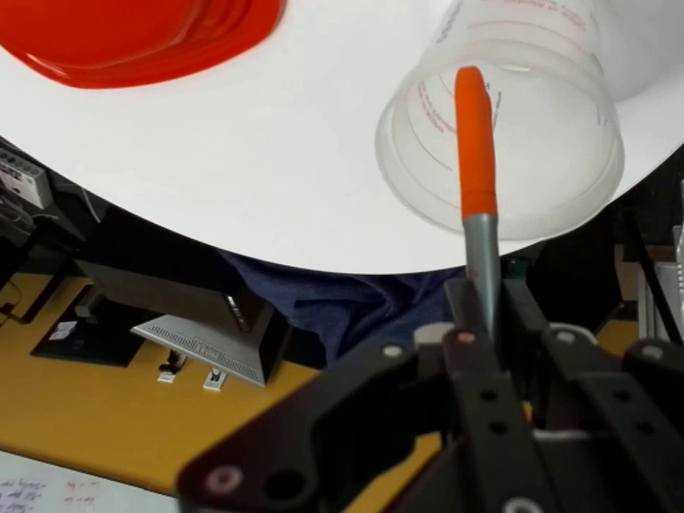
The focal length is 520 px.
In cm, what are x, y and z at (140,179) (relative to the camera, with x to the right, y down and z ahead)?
(-17.6, -6.7, 47.8)

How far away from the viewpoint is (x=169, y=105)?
1.270 ft

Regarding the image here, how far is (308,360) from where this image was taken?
1.387 m

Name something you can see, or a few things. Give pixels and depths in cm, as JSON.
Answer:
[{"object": "pen", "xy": [476, 147], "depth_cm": 15.7}, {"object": "cup", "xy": [560, 152], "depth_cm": 22.3}]

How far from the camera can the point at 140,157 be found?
17.79 inches

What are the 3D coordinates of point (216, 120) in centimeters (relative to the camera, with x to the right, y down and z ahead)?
(-8.9, -9.8, 38.4)

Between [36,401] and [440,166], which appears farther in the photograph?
[36,401]

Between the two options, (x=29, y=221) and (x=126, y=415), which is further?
(x=29, y=221)

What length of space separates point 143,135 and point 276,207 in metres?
0.115

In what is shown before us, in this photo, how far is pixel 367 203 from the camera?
0.408 m

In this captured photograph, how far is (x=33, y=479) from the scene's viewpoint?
1890 mm

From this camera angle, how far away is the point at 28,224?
2.528m

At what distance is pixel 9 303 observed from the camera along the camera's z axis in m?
2.280

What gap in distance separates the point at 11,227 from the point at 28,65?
261.2 cm

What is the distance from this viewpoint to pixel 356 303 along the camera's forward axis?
0.724 metres

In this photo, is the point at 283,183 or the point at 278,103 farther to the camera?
the point at 283,183

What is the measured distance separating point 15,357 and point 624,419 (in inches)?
102.94

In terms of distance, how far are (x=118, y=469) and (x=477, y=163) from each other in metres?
1.927
